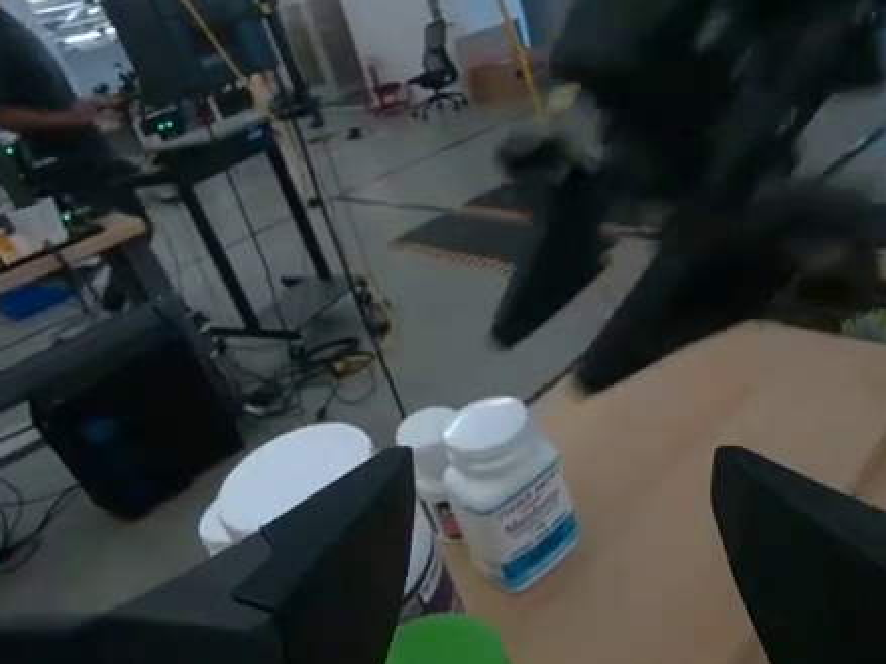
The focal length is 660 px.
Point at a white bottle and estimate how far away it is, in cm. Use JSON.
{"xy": [507, 489], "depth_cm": 28.6}
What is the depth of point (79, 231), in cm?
220.6
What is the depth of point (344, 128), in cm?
624.2
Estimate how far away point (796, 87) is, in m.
0.24
